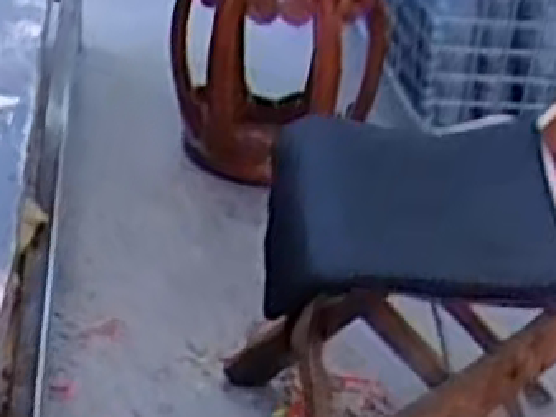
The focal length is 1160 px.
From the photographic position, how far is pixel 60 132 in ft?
5.887

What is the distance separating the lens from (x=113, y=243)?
1.744 meters

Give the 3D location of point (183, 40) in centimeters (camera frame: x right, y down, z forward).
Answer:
(-15.1, -27.0, 187.6)

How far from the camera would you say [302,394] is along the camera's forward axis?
4.595ft

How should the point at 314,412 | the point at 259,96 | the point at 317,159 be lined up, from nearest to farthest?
1. the point at 317,159
2. the point at 314,412
3. the point at 259,96

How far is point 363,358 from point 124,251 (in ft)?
1.509

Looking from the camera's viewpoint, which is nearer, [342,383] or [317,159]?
[317,159]

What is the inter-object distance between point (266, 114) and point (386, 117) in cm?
21.9

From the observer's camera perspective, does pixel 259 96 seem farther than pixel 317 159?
Yes

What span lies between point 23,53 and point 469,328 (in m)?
0.520

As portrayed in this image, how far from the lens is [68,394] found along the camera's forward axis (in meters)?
1.383

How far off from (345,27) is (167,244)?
46.1 cm

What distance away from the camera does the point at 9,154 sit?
793mm

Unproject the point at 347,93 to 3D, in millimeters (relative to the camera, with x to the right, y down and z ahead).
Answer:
(124, -205, 2067)

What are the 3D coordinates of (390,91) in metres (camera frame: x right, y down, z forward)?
(0.197, -0.205, 2.029)

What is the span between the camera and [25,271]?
137.9 centimetres

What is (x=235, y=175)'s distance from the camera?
1.916 meters

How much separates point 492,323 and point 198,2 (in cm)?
77.8

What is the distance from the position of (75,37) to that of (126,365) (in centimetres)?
100.8

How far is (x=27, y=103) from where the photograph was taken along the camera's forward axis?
87.5 cm

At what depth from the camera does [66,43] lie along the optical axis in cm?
227.1

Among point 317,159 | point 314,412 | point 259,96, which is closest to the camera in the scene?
point 317,159
